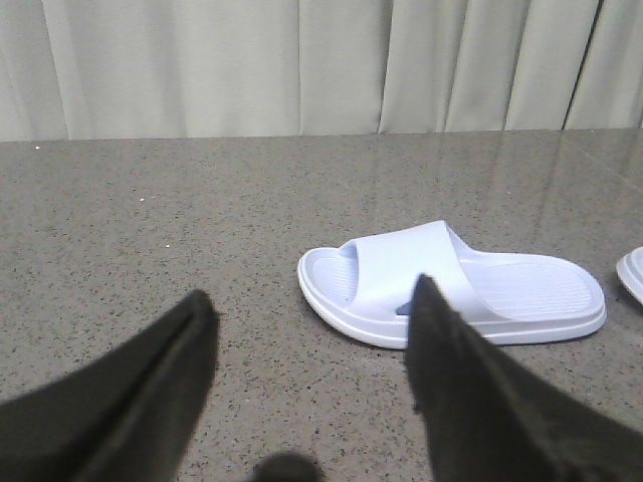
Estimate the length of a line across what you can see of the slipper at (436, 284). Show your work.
Actual size ≈ 22.6 cm
Edge pixels: (302, 290), (593, 277)
Apparent size = sqrt((593 - 302)^2 + (290 - 277)^2) = 291 px
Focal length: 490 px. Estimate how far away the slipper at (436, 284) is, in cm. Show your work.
Depth = focal length * actual size / apparent size = 490 * 22.6 / 291 = 38.1 cm
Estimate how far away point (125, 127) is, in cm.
67.5
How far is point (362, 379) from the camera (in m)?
0.333
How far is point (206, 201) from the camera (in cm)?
54.2
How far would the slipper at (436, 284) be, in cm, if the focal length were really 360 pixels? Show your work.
Depth = focal length * actual size / apparent size = 360 * 22.6 / 291 = 28.0 cm
